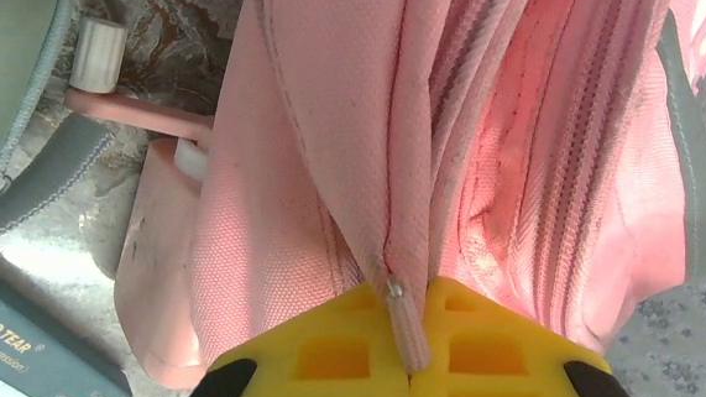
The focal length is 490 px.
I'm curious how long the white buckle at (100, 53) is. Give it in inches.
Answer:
0.8 in
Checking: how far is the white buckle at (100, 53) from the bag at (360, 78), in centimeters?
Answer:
9.5 cm
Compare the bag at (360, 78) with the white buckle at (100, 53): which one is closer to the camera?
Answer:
the bag
